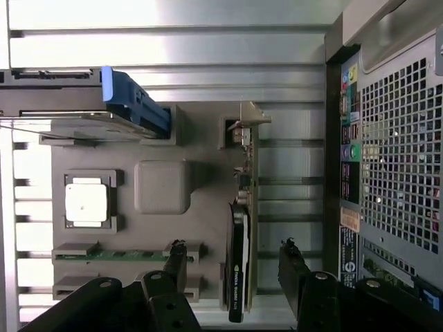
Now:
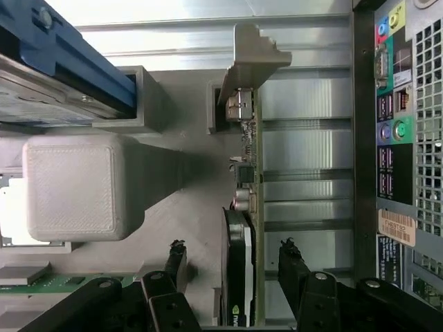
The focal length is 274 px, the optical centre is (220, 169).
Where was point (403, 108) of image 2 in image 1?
[356, 137]
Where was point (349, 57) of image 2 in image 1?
[323, 95]
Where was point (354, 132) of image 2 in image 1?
[325, 151]
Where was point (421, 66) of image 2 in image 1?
[364, 111]
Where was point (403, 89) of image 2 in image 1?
[356, 124]
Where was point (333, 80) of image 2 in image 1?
[312, 111]
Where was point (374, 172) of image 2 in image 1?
[339, 180]
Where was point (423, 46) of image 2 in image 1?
[365, 98]
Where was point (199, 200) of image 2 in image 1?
[210, 197]
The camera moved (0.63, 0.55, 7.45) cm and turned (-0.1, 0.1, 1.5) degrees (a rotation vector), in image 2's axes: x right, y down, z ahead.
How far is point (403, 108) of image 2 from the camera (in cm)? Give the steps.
Match in image 1: (356, 137)
Lens distortion: small
Corrected for the turn = (356, 137) rotated by (0.1, -0.1, -1.5) degrees = (355, 133)
Parallax in x = 355 - 403 = -48 px
Pixels from centre = 355 - 220 = 135 px
Depth = (focal length * move right - pixels from centre * move ahead) / parallax = (274 * 0.63 - 135 * 7.45) / (-48) = (172.62 - 1005.75) / (-48) = -833.13 / (-48) = 17.4 cm
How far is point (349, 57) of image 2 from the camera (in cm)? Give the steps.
Match in image 1: (323, 95)
Lens distortion: small
Corrected for the turn = (323, 95) rotated by (0.1, -0.1, -1.5) degrees = (321, 92)
Parallax in y = 92 - 57 = 35 px
Pixels from centre = 92 - 169 = -77 px
Depth = (focal length * move down - pixels from centre * move ahead) / parallax = (274 * 0.55 - (-77) * 7.45) / 35 = (150.7 - (-573.65)) / 35 = 724.35 / 35 = 20.7 cm
